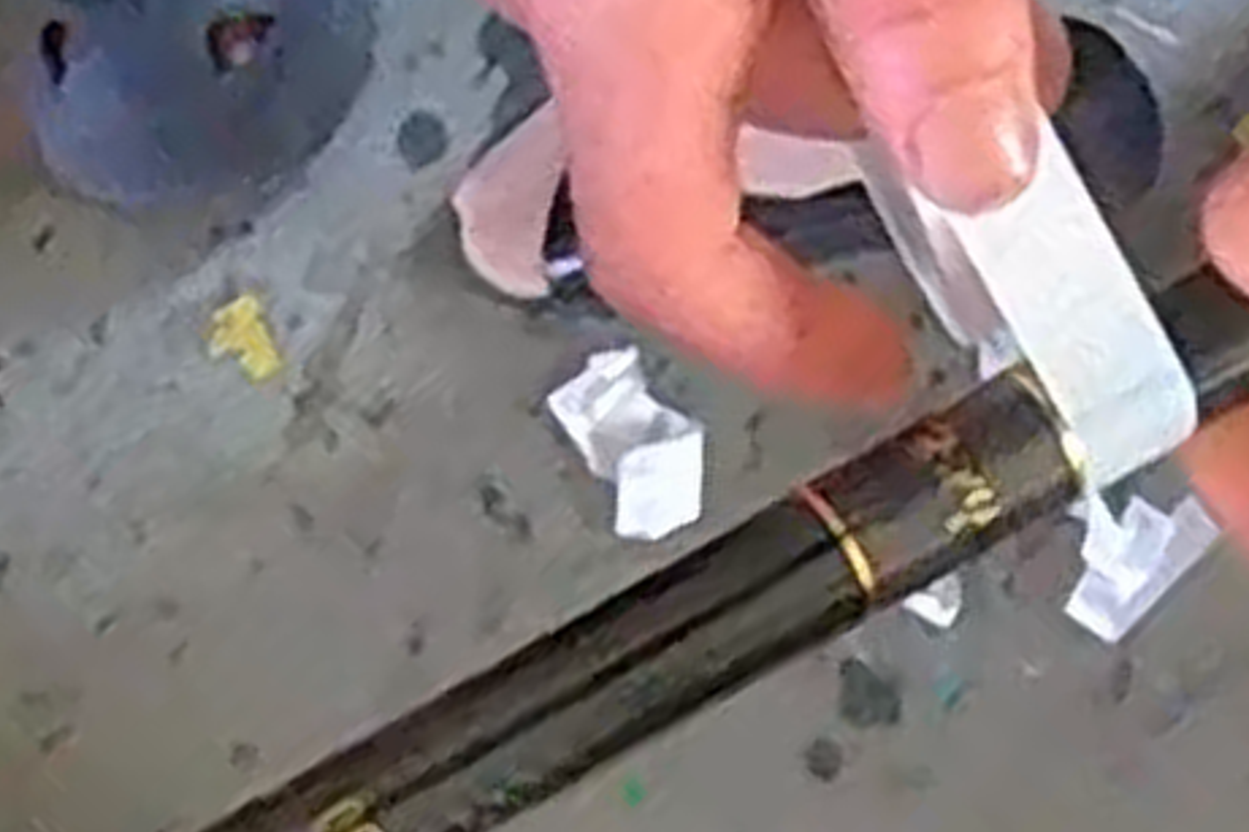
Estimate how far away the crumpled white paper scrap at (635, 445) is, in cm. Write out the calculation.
Opposite edges: (589, 356), (686, 532)
Actual span: about 6.8 cm
Span in pixels = sqrt((686 - 589)^2 + (532 - 356)^2) = 201 px
Focal length: about 2170 px
Distance from the camera = focal length * actual span / span in pixels = 2170 * 6.8 / 201 = 73.4 cm
